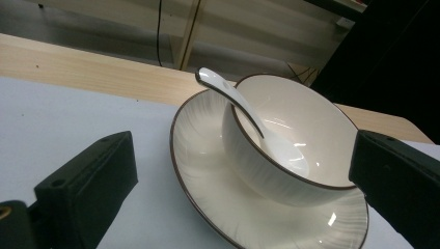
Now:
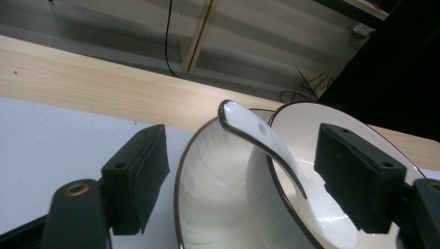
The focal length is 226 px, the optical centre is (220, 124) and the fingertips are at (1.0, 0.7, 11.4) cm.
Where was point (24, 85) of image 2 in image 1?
[45, 76]
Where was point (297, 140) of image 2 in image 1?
[261, 103]
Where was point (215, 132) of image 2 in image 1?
[200, 102]
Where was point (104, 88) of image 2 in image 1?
[109, 77]
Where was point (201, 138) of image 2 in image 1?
[189, 105]
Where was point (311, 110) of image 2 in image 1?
[269, 80]
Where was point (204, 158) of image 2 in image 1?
[192, 121]
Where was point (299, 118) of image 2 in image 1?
[260, 86]
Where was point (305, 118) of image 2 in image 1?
[265, 86]
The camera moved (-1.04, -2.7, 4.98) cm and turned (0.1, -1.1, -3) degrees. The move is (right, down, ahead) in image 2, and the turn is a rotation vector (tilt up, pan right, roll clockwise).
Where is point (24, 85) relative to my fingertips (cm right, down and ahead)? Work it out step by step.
In image 1: (45, 76)
Lens distortion: small
With the camera's turn undone = (45, 76) rotated by (-0.1, 1.1, 3) degrees = (55, 68)
Shift in x = 55 - 24 = 31 px
Pixels from centre = 55 - 220 = -165 px
Depth = (focal length · move right - pixels from centre · move ahead) / shift = (226 · (-1.04) - (-165) · 4.98) / 31 = (-235.04 - (-821.7)) / 31 = 586.66 / 31 = 18.9 cm
Right of the camera ≈ -16.6 cm
Down from the camera ≈ -3.3 cm
Offset = (right, down, depth) - fingertips = (-16.6, -3.3, 18.9) - (1.0, 0.7, 11.4) = (-17.6, -4.0, 7.5) cm
If I closed now, would that point be between the fingertips? no
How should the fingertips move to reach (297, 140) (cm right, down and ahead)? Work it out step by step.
In image 1: (261, 103)
Lens distortion: small
With the camera's turn undone = (261, 103) rotated by (-0.1, 1.1, 3) degrees = (267, 106)
Shift in y = 106 - 140 = -34 px
Pixels from centre = 106 - 124 = -18 px
Depth = (focal length · move down - pixels from centre · move ahead) / shift = (226 · (-2.7) - (-18) · 4.98) / (-34) = (-610.2 - (-89.64)) / (-34) = -520.56 / (-34) = 15.3 cm
Right of the camera = (x - centre x) · depth / focal length = (297 - 220) · 15.3 / 226 = 5.2 cm
Down from the camera = (y - centre y) · depth / focal length = (140 - 124) · 15.3 / 226 = 1.1 cm
Offset = (right, down, depth) - fingertips = (5.2, 1.1, 15.3) - (1.0, 0.7, 11.4) = (4.2, 0.4, 3.9) cm
If I closed now, would that point be between the fingertips? no
